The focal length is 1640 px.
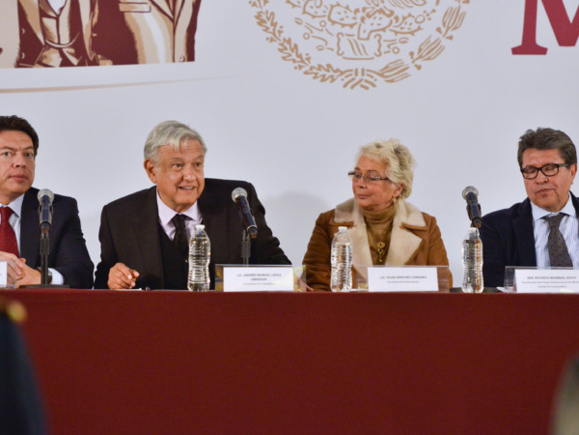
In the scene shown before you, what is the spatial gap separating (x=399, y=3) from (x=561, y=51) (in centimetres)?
86

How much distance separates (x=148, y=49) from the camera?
26.9ft

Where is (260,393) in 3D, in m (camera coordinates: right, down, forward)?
(-0.09, 0.52, 4.85)

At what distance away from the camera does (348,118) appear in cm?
824

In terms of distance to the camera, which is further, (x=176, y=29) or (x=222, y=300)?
(x=176, y=29)

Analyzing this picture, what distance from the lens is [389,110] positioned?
8.26 metres

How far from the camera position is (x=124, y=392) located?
4821mm

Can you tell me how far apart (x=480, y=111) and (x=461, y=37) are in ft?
1.27

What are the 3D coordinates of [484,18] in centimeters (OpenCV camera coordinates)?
(98, -100, 825)

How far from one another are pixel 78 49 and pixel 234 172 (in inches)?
39.1

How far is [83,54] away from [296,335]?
3.70 metres

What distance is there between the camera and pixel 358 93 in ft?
27.1

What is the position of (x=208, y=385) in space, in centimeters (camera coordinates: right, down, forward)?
(-24, 49, 484)

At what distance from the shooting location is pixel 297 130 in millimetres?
8266

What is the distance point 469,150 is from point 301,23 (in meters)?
1.06

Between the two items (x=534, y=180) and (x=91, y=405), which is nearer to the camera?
(x=91, y=405)

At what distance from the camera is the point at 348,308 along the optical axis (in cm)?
488

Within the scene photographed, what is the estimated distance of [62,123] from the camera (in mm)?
8234

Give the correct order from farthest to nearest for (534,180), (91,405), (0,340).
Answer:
(534,180) > (91,405) > (0,340)

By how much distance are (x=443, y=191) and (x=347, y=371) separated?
3.50 m

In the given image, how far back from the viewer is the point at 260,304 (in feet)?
16.0

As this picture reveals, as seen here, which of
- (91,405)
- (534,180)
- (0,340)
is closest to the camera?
(0,340)
